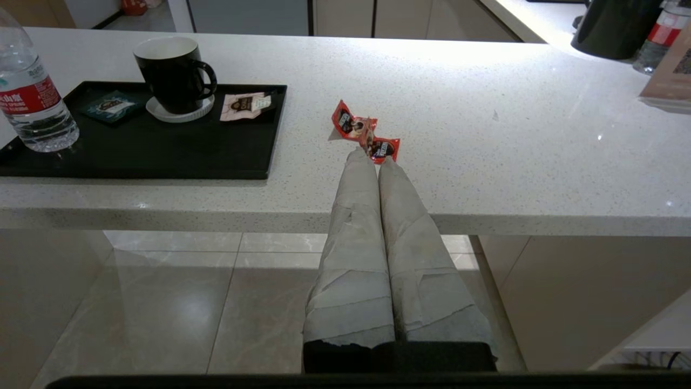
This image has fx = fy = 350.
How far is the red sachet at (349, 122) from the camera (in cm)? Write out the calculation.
Actual span ~ 5.6 cm
Opposite edges: (333, 114), (365, 131)
Span in the image = sqrt((365 - 333)**2 + (131 - 114)**2) = 36 px
Distance from the camera = focal length * actual span / span in the image = 350 * 5.6 / 36 = 54.4 cm
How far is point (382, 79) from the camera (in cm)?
66.7
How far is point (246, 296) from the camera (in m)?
1.347
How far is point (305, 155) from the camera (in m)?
0.486
